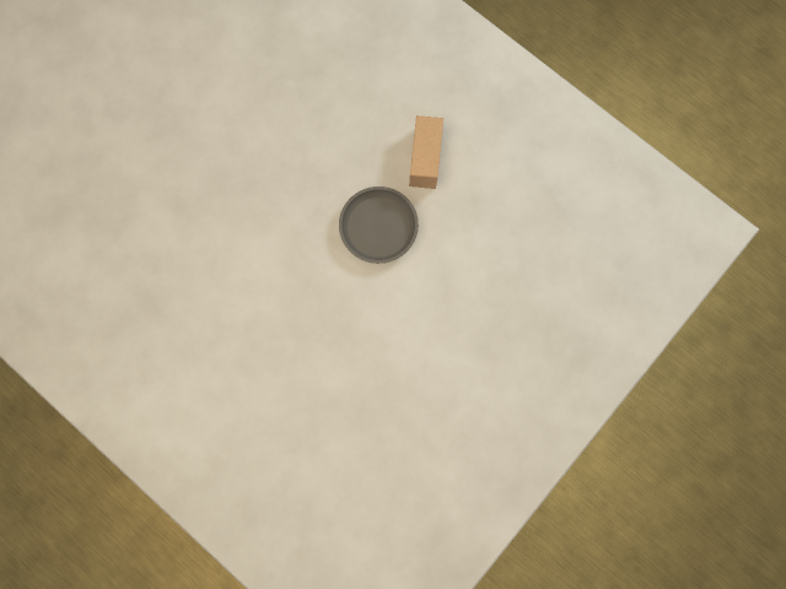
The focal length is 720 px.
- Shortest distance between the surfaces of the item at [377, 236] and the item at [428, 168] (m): 0.014
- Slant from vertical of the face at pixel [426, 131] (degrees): 90
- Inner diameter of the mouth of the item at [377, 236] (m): 0.077
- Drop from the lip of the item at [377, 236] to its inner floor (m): 0.010
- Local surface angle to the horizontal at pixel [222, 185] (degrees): 0
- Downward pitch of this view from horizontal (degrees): 80
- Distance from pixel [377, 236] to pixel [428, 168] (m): 0.088
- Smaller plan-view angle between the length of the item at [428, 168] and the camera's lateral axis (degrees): 84
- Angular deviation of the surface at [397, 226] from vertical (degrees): 90
